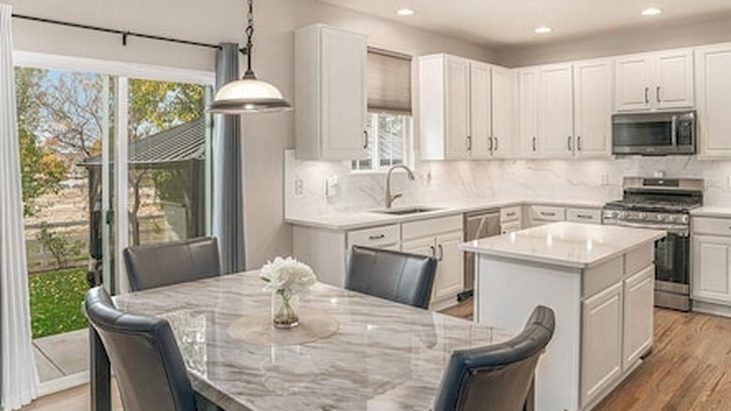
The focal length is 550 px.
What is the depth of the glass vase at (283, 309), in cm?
199.3
